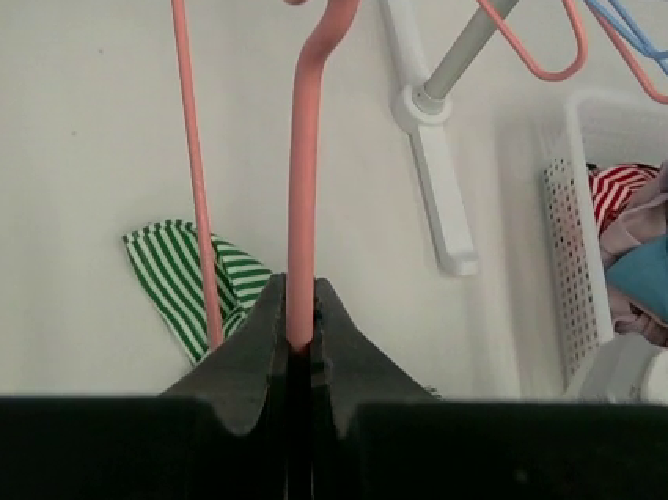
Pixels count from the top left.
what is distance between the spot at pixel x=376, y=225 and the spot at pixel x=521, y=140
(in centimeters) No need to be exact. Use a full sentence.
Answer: Measured point to point, the spot at pixel x=376, y=225 and the spot at pixel x=521, y=140 are 22 cm apart.
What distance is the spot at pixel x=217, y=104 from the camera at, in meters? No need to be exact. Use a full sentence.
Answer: The spot at pixel x=217, y=104 is at a depth of 0.58 m.
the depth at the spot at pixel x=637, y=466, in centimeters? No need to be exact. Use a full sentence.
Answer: The spot at pixel x=637, y=466 has a depth from the camera of 3 cm.
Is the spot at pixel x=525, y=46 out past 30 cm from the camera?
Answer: yep
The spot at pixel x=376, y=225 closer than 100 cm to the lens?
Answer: yep
